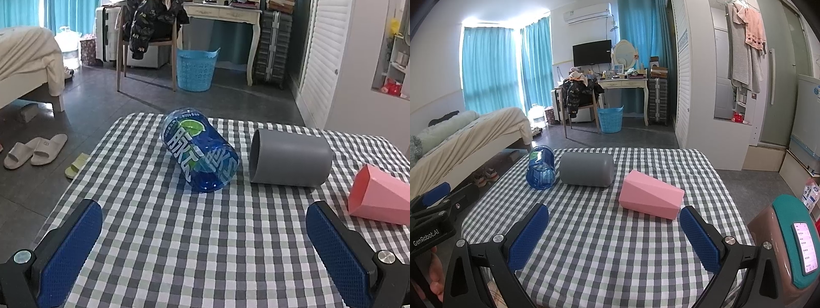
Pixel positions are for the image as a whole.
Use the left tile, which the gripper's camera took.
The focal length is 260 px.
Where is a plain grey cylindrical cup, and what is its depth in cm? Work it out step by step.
Position in the image: (291, 158)
Edges: (288, 186), (293, 132)
Apparent size = sqrt((293 - 288)^2 + (186 - 132)^2) = 54 px
Real size ≈ 7.0 cm
Distance = focal length * real size / apparent size = 260 * 7.0 / 54 = 33.7 cm
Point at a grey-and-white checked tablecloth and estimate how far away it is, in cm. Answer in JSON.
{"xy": [213, 263], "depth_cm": 22.4}
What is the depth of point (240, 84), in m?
2.388
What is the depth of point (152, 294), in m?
0.188
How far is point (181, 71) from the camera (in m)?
2.055
